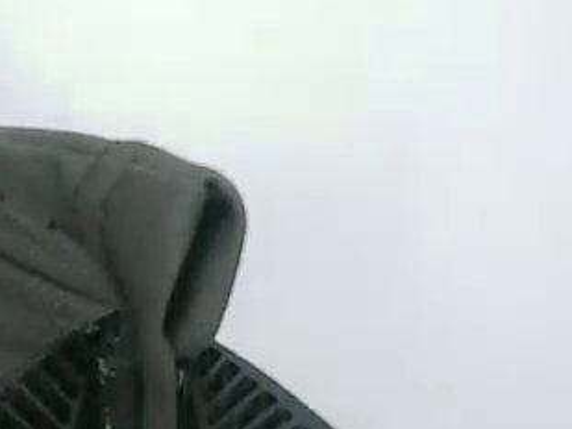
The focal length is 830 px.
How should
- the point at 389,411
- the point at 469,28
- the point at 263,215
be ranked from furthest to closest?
the point at 389,411
the point at 263,215
the point at 469,28

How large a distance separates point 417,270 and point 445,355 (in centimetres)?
6.7

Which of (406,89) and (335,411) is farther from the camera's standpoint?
(335,411)

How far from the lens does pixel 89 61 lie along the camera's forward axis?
0.429 meters

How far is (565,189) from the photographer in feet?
1.453

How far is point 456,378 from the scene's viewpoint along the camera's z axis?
1.723ft

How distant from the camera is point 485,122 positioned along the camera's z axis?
425mm

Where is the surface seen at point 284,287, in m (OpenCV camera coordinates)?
(-0.001, 0.044, 0.501)

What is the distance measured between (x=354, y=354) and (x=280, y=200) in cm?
12.0

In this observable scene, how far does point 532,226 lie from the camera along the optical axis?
45.8 cm

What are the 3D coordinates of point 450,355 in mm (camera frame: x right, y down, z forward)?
(99, 85, 516)

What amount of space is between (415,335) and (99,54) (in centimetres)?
24.8

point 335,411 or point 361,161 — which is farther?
point 335,411

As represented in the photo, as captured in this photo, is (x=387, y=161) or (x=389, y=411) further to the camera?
(x=389, y=411)

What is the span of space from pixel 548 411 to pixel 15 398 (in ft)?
1.568

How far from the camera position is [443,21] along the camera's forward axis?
39.8 cm

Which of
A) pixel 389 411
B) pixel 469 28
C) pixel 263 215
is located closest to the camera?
pixel 469 28

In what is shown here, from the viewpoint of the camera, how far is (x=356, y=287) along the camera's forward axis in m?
0.494

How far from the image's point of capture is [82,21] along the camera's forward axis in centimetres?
41.7

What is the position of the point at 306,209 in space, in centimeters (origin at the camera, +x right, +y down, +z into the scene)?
(1.1, -0.3, 46.7)

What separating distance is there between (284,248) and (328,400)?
12.5cm

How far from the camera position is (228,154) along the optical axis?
1.481 ft

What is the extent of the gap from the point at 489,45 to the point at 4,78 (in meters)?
0.251
